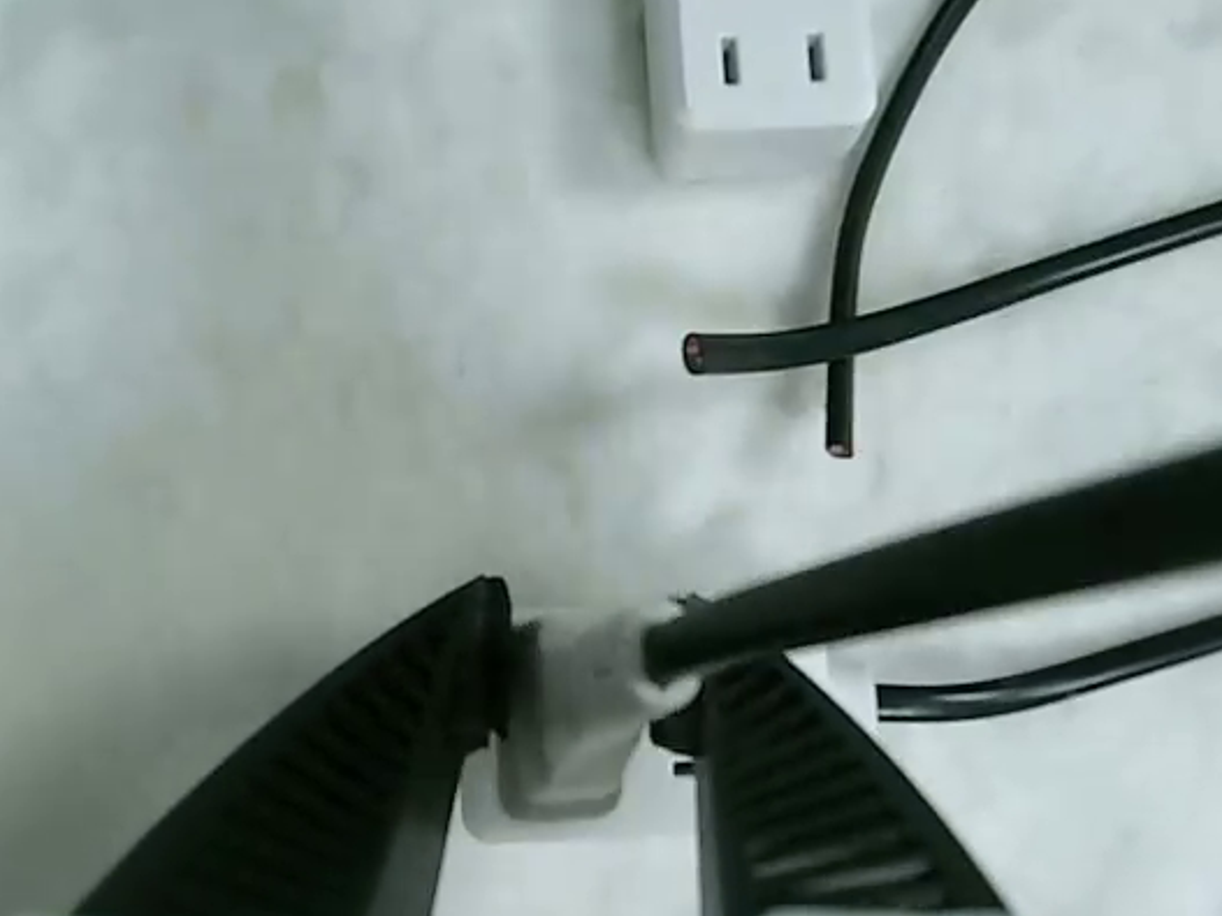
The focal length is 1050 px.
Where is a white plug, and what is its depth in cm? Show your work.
Pixel: (759, 22)
Edge pixels: (650, 60), (870, 49)
Apparent span = √((870 − 650)² + (60 − 49)²) = 220 px
True span ≈ 3.1 cm
Depth = focal length × true span ÷ apparent span = 1050 × 3.1 ÷ 220 = 14.8 cm
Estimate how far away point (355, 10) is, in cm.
15.7
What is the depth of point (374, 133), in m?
0.157
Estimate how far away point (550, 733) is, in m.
0.126
